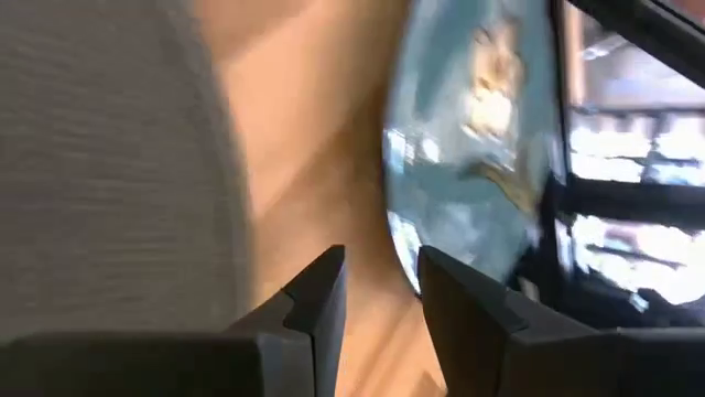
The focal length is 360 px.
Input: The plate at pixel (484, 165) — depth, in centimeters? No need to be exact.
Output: 24 cm
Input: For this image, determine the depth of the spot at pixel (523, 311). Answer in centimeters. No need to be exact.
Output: 7 cm
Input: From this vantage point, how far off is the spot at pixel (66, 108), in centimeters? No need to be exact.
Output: 8 cm
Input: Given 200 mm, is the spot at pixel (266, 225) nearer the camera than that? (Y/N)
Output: Y
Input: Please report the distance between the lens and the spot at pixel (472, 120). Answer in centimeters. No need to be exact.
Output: 22 cm
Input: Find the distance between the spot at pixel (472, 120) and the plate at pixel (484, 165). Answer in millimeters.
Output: 35 mm
